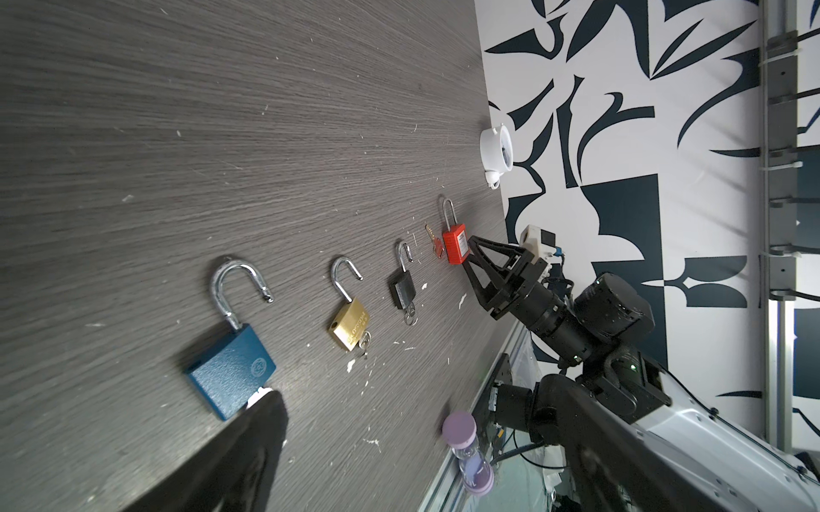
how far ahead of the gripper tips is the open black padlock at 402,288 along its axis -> 20 cm
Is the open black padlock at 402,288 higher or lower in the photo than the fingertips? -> higher
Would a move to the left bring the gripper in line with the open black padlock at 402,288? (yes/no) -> yes
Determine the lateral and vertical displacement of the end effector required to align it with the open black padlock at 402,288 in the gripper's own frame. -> 1 cm to the left, 9 cm down
